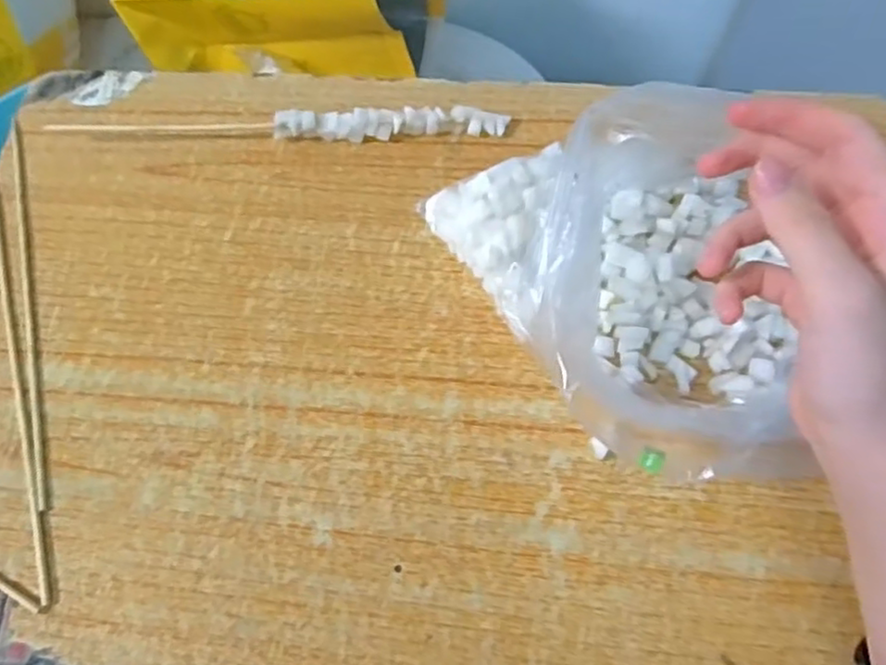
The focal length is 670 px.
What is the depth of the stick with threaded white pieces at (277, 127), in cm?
44.8
